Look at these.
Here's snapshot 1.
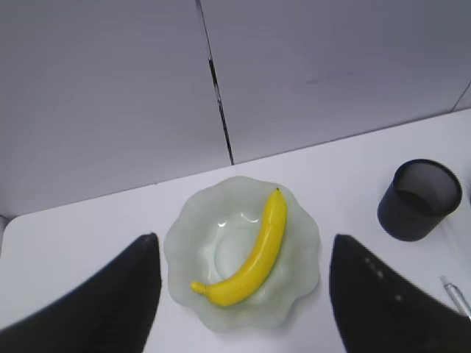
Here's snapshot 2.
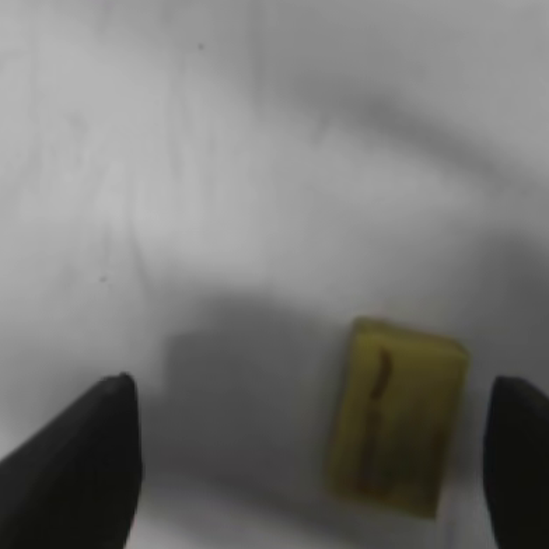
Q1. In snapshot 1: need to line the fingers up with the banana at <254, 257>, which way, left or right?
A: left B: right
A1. B: right

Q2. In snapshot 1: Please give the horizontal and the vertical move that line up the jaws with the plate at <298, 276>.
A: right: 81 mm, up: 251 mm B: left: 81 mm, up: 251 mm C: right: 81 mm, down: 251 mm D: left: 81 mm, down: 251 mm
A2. C: right: 81 mm, down: 251 mm

